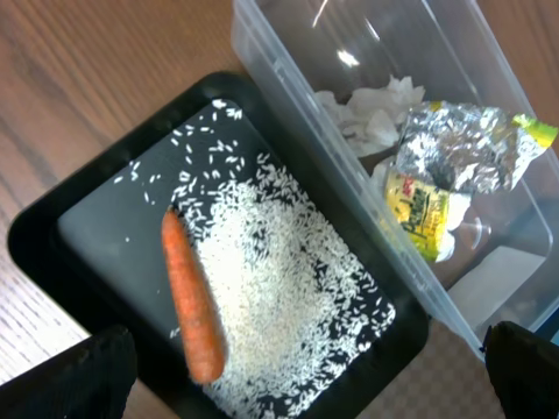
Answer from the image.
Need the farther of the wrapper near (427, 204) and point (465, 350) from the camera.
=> The more distant is point (465, 350).
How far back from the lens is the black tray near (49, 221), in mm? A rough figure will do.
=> I'd say 273 millimetres.
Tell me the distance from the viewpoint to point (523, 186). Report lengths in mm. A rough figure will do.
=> Around 289 millimetres.
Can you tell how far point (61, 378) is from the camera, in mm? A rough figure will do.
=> It's 71 millimetres away.
